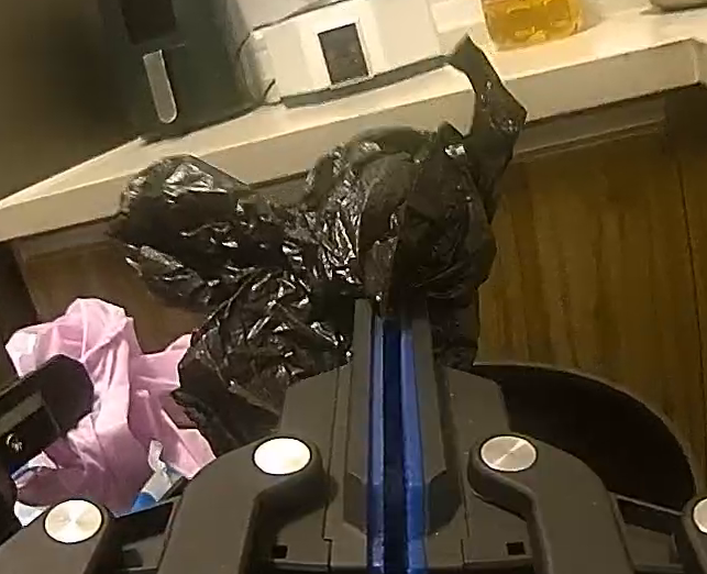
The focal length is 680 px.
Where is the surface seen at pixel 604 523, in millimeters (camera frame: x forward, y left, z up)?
(74, -29, -29)

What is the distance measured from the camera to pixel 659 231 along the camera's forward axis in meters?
0.702

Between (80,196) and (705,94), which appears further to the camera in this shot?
(80,196)

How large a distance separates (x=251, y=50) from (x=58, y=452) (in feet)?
3.802

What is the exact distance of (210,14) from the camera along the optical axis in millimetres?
1100

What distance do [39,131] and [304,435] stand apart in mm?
1124

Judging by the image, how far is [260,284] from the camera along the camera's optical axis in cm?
14.9

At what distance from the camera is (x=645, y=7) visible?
106.0cm

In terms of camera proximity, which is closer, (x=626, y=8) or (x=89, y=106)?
(x=626, y=8)

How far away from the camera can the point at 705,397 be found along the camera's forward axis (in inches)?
30.49

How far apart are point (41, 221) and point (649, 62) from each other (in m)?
0.792

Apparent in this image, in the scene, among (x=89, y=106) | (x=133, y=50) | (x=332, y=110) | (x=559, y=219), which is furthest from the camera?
(x=89, y=106)

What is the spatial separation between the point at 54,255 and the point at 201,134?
0.962 feet

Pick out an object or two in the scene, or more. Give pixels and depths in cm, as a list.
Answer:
- bin (604, 407): 28.3 cm
- crumpled black plastic bag (329, 231): 14.4 cm

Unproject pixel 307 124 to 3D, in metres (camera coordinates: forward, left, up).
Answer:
(0.758, 0.053, 0.183)

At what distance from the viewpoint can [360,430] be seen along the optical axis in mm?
99

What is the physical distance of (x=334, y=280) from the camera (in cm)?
14.0

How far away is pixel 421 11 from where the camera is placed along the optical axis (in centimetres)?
95.6
